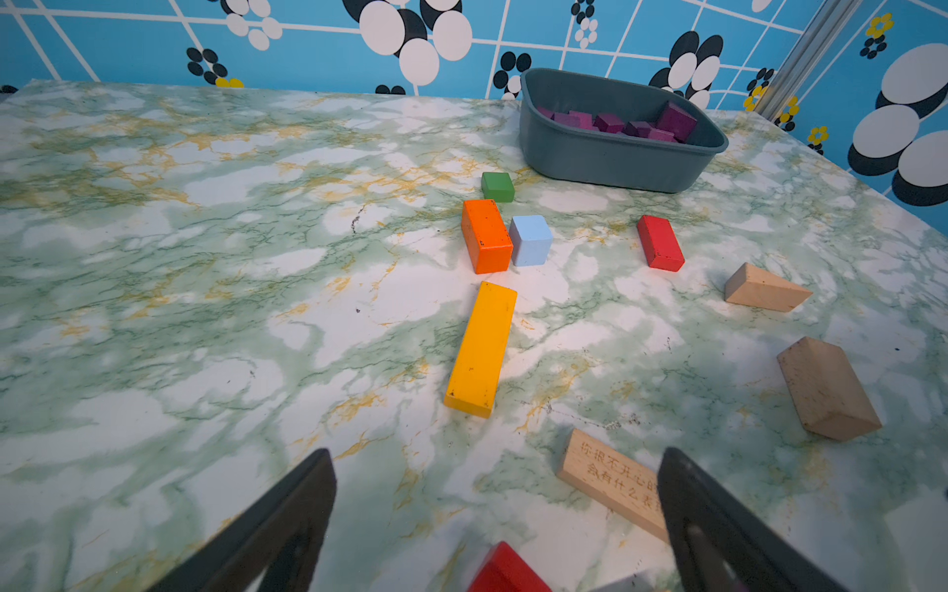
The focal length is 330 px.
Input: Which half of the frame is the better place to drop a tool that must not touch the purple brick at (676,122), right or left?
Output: left
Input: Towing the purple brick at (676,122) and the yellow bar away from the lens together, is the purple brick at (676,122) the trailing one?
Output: no
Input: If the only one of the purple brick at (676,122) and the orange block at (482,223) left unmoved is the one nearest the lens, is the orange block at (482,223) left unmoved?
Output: yes
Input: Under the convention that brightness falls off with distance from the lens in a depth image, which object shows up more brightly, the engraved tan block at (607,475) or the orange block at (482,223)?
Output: the engraved tan block
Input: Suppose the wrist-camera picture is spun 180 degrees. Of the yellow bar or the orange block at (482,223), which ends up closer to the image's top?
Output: the yellow bar
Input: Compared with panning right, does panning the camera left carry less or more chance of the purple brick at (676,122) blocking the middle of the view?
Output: less
